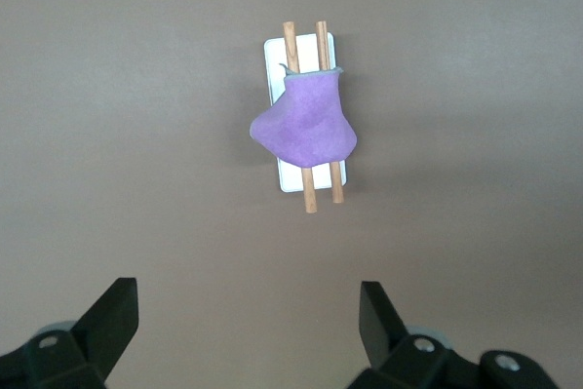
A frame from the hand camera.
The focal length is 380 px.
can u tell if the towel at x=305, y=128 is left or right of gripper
Right, I think.
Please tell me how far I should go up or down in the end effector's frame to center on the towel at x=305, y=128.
7.4cm up relative to the gripper axis.
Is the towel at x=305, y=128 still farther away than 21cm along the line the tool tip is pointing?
yes
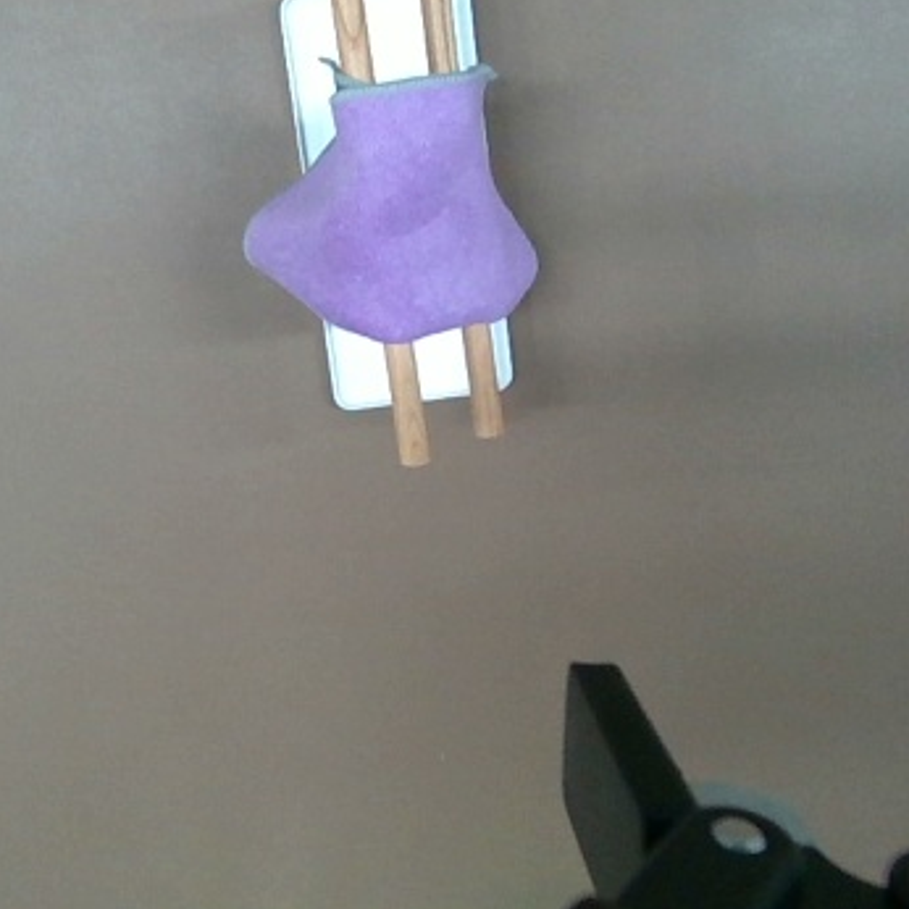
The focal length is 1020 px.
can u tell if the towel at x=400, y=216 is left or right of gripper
Right, I think.
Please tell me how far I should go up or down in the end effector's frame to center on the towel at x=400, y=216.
8.9cm up relative to the gripper axis.
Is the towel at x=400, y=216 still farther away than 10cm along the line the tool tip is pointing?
yes
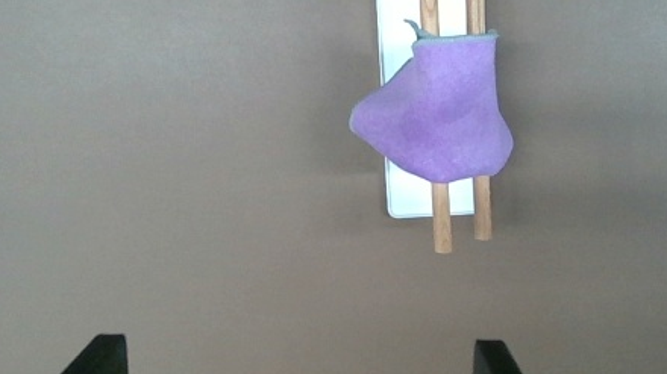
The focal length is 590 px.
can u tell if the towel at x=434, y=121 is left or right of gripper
Right, I think.
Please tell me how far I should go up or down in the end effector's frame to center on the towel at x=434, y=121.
5.8cm up relative to the gripper axis.
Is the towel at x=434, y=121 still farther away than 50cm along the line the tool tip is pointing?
no
